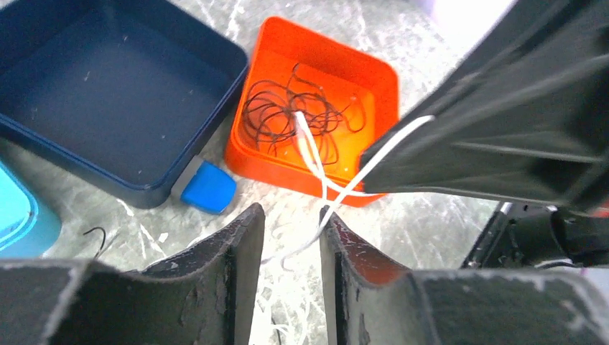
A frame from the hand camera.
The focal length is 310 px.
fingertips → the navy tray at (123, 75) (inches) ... 11.1
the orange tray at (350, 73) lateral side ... right
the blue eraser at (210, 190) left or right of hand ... left
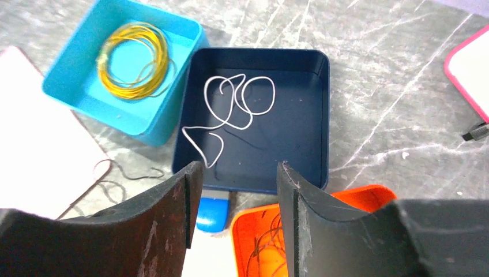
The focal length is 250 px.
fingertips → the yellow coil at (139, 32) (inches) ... 14.4
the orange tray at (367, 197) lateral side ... right
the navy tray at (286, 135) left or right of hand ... right
